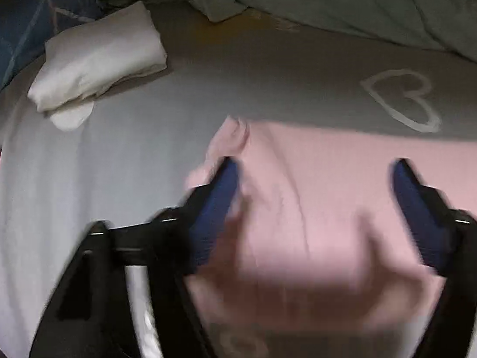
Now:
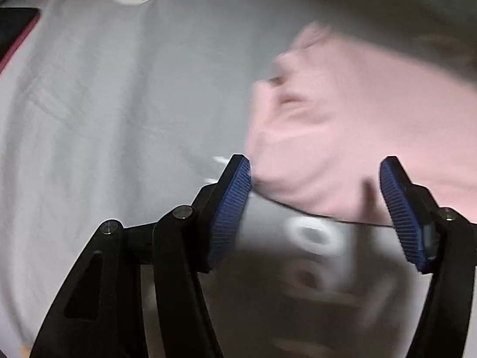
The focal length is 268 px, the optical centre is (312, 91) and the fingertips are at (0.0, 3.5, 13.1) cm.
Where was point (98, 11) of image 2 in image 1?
[44, 140]
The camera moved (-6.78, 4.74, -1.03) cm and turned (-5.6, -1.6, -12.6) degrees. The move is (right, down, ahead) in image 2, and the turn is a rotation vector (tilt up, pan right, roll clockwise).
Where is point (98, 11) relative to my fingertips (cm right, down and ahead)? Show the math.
In image 1: (44, 140)
Lens distortion: too large to triangulate
Depth by eye ≈ 17.9 cm
Right of the camera ≈ -19.6 cm
Down from the camera ≈ -7.3 cm
From the fingertips = (right, down, depth) - fingertips = (-19.6, -7.3, 17.9) - (0.0, 3.5, 13.1) = (-19.6, -10.8, 4.8) cm
Would the fingertips close on that exact spot? no
